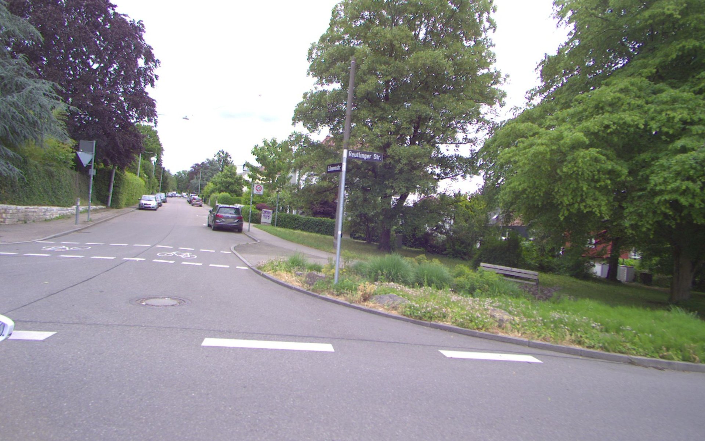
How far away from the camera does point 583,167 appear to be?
935 centimetres

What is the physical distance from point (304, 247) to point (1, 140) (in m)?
13.3

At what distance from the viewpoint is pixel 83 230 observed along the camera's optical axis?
16.7m

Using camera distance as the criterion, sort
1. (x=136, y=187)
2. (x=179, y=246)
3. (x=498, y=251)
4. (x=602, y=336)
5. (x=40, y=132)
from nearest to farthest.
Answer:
(x=602, y=336) → (x=179, y=246) → (x=40, y=132) → (x=498, y=251) → (x=136, y=187)

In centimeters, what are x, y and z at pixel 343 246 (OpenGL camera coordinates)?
(-66, -92, -2170)

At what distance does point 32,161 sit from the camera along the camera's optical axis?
1860 cm

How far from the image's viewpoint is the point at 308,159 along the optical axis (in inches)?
814

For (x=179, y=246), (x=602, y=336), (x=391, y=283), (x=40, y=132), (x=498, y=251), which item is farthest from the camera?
(x=498, y=251)

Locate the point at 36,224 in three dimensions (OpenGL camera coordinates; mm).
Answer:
(-14058, 244, -16056)

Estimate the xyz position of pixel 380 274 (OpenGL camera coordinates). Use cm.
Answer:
(64, -100, -858)

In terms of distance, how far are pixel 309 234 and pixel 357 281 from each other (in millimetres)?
18114

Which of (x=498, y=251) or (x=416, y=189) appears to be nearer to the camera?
(x=416, y=189)

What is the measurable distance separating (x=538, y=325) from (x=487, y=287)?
3.26m

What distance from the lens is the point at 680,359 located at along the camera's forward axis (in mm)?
5842

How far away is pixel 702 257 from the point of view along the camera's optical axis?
13110 mm

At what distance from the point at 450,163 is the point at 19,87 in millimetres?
19362

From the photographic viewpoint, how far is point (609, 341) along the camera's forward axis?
19.1 ft

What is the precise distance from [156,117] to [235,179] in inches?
1748

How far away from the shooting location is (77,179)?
26.7 metres

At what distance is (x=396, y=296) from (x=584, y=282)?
21.8 metres

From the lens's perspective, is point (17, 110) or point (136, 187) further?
point (136, 187)

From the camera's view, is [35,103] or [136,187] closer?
[35,103]

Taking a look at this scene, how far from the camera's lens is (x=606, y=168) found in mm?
9695
